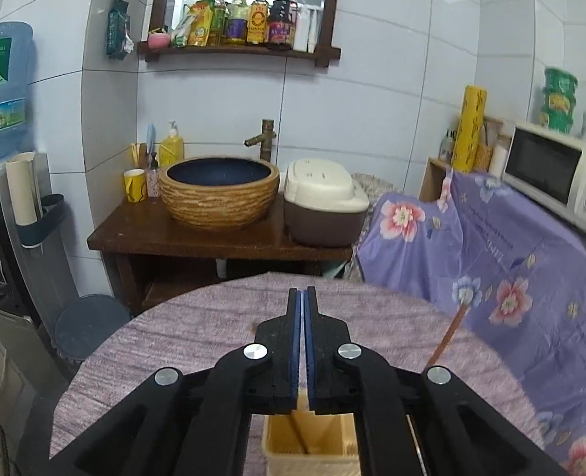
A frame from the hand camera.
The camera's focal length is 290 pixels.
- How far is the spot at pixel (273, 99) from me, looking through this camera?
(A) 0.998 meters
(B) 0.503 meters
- (A)
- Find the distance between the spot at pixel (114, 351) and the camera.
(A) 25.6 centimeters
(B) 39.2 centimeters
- (B)
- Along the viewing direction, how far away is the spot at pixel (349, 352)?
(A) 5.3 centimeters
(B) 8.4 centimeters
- (B)
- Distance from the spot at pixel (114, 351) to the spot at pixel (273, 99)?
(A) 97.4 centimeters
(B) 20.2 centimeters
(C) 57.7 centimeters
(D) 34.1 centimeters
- (A)
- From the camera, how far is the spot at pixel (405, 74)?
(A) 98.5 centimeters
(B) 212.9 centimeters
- (A)
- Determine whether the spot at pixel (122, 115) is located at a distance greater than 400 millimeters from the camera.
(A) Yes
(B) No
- (A)
